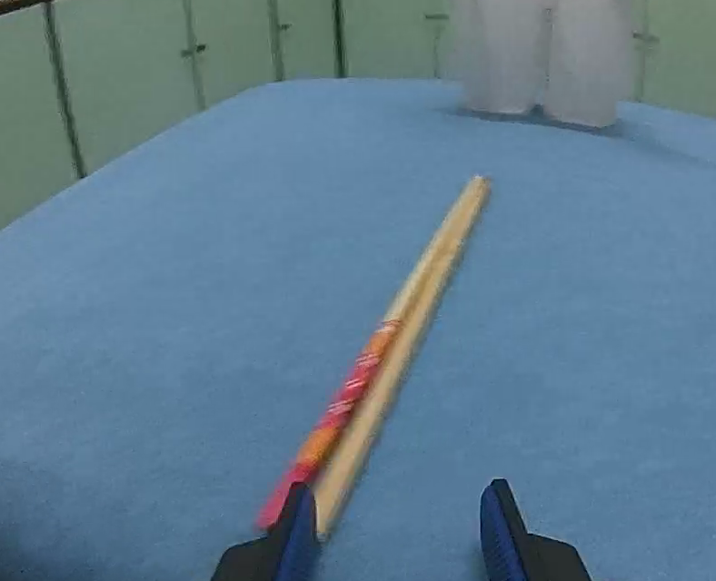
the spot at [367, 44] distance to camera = 233 centimetres
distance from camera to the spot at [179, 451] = 16 centimetres
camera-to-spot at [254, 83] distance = 201 centimetres
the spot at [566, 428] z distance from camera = 16 centimetres
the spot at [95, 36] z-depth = 138 centimetres
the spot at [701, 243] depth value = 25 centimetres
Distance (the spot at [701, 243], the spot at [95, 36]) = 164 centimetres
